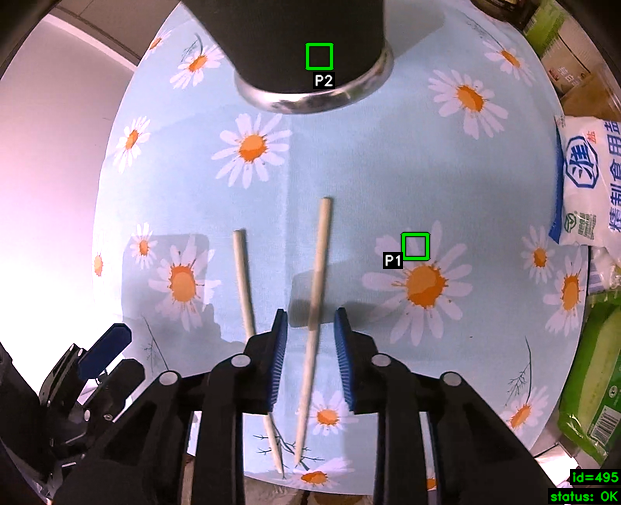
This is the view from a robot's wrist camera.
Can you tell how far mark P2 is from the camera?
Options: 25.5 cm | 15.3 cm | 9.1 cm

9.1 cm

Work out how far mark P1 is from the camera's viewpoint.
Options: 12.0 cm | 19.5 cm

12.0 cm

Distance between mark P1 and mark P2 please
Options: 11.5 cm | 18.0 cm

11.5 cm

